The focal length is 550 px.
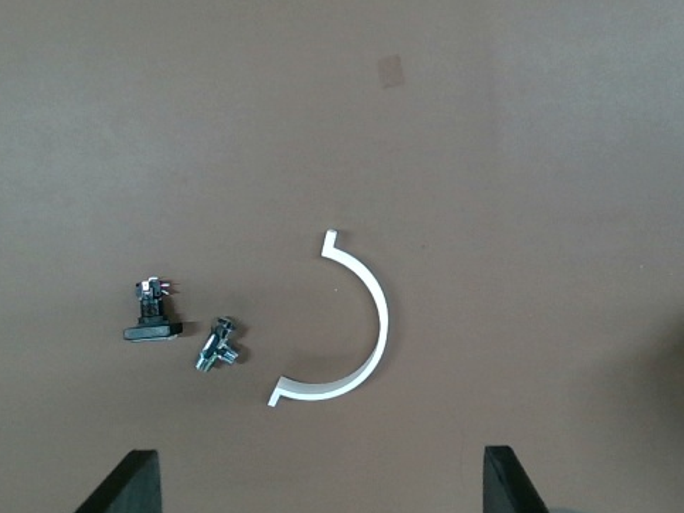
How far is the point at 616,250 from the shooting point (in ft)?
1.73

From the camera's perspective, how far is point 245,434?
593 mm

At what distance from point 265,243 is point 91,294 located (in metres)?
0.20

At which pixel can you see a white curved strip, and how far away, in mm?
[383,320], 551 mm

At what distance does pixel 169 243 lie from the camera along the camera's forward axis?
0.57 m

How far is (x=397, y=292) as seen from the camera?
556mm

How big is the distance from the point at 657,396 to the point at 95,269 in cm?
59.5

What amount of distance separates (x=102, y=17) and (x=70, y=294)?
28.4 centimetres

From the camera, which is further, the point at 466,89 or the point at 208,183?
the point at 208,183

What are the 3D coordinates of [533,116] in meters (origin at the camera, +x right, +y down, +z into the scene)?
(0.183, -0.134, 0.519)

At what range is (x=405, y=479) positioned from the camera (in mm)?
584

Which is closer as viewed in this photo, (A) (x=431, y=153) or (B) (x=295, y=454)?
(A) (x=431, y=153)

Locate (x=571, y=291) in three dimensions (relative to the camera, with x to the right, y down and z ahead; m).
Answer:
(0.229, 0.035, 0.539)

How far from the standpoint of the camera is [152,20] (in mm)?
541

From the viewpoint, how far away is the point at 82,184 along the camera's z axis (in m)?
0.57

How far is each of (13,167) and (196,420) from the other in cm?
32.6

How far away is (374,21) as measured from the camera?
0.52 metres

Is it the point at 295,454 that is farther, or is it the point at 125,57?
the point at 295,454
